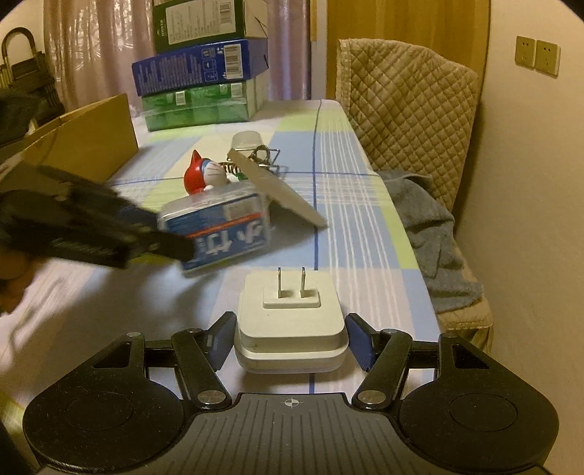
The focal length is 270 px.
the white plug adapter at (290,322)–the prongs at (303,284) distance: 2.2 cm
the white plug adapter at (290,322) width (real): 5.1 cm
